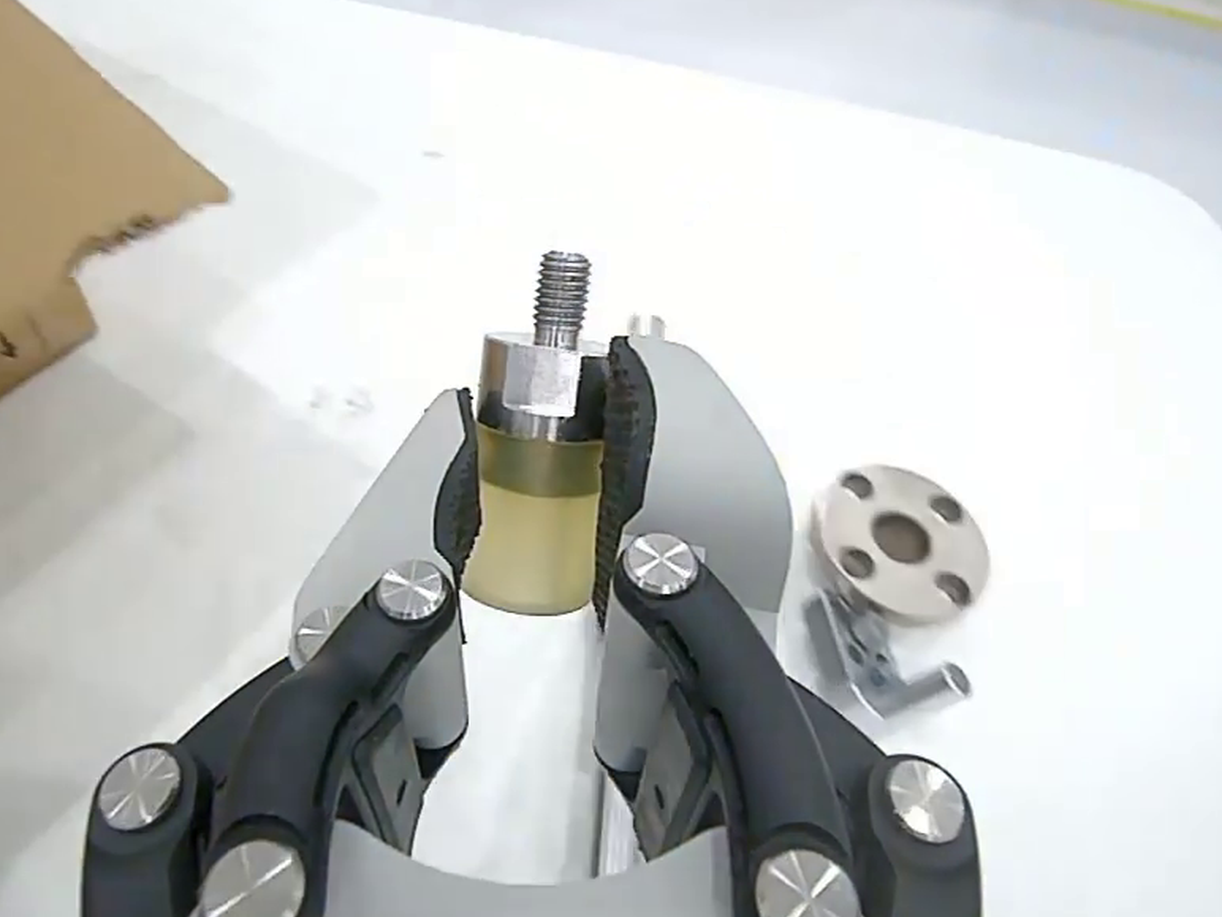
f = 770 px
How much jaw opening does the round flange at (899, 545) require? 5.7 cm.
